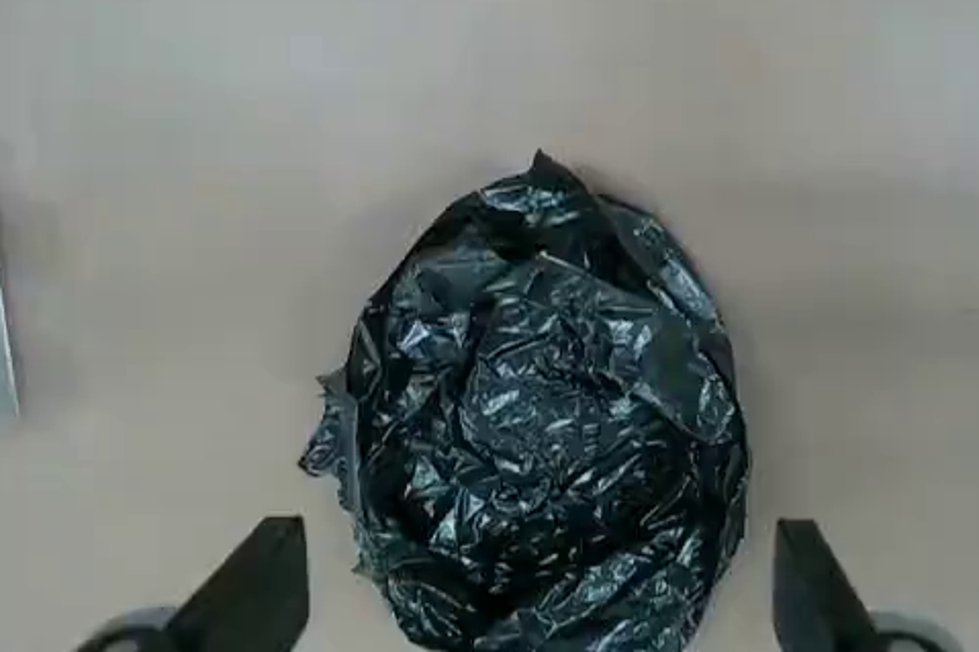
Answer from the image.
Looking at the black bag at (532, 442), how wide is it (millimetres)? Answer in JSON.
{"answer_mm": 307}
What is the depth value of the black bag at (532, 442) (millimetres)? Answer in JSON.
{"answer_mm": 620}
